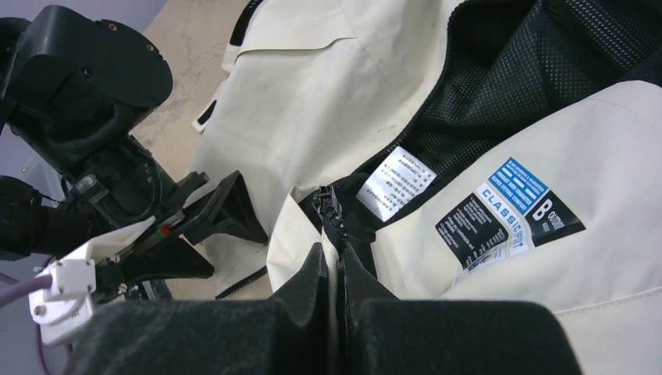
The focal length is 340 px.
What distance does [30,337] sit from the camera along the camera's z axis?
1.540ft

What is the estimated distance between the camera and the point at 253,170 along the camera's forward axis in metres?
0.328

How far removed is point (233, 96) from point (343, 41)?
11.8 centimetres

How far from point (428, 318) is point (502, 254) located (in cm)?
19.3

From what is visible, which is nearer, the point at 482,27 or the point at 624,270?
the point at 624,270

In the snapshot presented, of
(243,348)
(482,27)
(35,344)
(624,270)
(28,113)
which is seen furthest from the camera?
(35,344)

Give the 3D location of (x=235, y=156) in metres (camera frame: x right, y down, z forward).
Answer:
(-0.099, -0.033, 0.332)

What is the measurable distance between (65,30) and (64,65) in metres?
0.019

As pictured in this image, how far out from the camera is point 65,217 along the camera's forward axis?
1.489 ft

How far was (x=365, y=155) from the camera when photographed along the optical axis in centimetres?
29.7

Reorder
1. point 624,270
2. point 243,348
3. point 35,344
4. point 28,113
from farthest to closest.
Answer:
point 35,344 → point 28,113 → point 624,270 → point 243,348

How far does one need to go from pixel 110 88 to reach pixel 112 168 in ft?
0.231

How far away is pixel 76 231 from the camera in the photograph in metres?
0.460

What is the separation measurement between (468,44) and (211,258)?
0.320 m

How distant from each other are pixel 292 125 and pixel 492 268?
20.5cm

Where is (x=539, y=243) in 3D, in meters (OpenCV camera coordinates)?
(0.117, 0.030, 0.193)

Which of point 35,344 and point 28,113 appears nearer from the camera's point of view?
point 28,113

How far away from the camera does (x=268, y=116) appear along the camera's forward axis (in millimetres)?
320

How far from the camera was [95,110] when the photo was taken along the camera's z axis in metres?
0.205

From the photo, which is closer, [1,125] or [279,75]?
[1,125]

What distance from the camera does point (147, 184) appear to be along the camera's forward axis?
25.9cm

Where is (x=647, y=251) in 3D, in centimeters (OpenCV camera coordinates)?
(15.6, 3.1, 16.8)

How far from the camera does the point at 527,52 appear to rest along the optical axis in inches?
8.89
